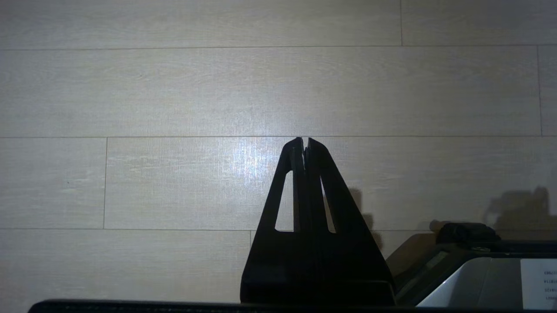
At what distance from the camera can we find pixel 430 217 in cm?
58.0

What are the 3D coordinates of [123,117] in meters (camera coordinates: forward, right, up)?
(0.609, -0.337, 0.090)

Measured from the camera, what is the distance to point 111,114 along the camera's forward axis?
2.003ft

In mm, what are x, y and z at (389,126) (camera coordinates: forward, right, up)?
(595, 232, 68)

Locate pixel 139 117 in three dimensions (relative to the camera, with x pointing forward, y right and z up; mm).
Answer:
(608, -303, 91)

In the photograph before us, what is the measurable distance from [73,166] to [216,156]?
1.028 ft

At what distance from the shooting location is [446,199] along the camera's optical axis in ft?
1.910

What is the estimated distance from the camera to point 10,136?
61.5 centimetres

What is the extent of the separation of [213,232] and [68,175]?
34.0 cm

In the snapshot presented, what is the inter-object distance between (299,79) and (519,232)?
554mm

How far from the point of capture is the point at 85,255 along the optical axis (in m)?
0.594

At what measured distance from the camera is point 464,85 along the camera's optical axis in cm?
59.6

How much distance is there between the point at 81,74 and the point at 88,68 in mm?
21

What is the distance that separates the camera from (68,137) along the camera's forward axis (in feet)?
2.003

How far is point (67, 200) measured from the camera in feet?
1.977

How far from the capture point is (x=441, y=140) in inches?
23.25

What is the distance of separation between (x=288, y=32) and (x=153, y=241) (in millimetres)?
529

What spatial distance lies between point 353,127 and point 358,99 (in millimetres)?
60
